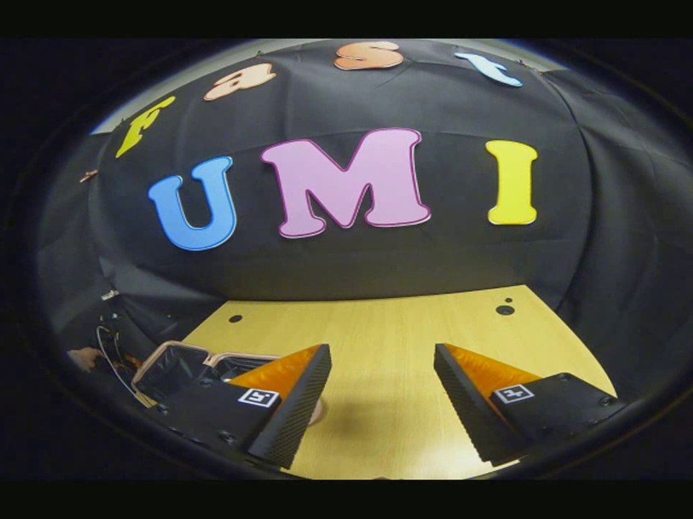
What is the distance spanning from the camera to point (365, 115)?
341mm

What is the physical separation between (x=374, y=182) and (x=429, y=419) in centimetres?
50.8

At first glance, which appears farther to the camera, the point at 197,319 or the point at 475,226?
the point at 197,319

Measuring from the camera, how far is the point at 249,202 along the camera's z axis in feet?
1.538

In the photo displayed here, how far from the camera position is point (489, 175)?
14.51 inches

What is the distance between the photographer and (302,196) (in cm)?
45.3

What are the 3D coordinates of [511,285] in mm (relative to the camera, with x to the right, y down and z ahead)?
(501, 79, 521)

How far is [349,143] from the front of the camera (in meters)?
0.381

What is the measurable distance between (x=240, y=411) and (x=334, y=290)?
0.549 meters

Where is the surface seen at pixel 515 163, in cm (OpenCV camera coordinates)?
(37.3, -27.0, 33.2)

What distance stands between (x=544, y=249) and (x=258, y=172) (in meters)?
0.810

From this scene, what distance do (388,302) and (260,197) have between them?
1.494ft

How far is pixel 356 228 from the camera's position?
48.9 centimetres

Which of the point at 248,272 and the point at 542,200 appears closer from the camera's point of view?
the point at 542,200

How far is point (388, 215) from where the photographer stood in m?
0.463

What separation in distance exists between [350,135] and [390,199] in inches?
7.18

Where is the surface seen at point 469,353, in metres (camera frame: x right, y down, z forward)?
(0.076, 0.066, 0.108)

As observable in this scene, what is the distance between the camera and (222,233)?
0.521 metres

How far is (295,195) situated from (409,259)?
322 mm

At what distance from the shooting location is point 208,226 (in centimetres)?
51.0

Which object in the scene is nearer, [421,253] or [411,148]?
[411,148]
